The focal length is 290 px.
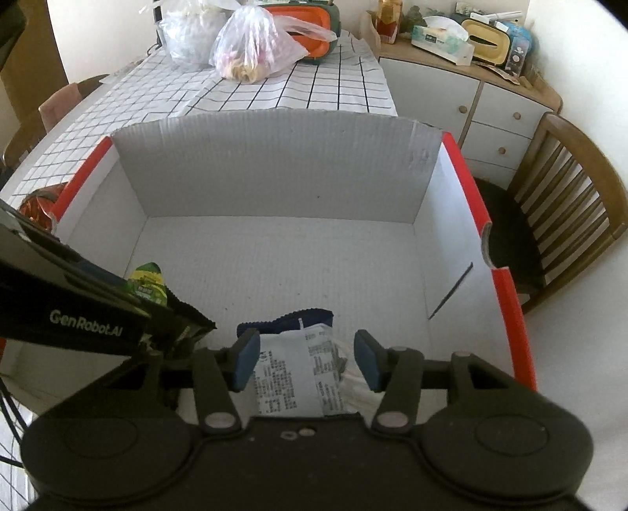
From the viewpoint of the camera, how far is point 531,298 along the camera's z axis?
65.8 cm

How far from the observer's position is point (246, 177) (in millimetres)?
232

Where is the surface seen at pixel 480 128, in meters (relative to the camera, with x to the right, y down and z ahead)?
(0.493, -0.402, 0.668)

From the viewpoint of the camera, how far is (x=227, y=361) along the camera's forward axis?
0.325 ft

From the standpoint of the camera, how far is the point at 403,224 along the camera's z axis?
26.3 cm

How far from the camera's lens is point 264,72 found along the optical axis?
44.1 cm

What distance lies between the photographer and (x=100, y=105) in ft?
1.554

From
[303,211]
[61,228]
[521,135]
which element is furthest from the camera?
[521,135]

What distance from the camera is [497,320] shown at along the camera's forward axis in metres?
0.117

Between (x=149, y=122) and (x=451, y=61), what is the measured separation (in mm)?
761

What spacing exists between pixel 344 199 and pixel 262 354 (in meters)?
0.146

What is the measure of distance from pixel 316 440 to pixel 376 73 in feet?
2.094

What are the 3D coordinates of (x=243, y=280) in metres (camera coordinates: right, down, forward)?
(-0.054, 0.010, 0.234)

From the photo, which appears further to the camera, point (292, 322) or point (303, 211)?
point (303, 211)

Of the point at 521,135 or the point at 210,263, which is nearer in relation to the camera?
the point at 210,263

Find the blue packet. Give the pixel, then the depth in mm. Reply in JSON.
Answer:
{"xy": [288, 323], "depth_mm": 182}

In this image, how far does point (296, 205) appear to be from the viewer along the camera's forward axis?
257 mm

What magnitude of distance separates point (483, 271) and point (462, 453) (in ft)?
0.379
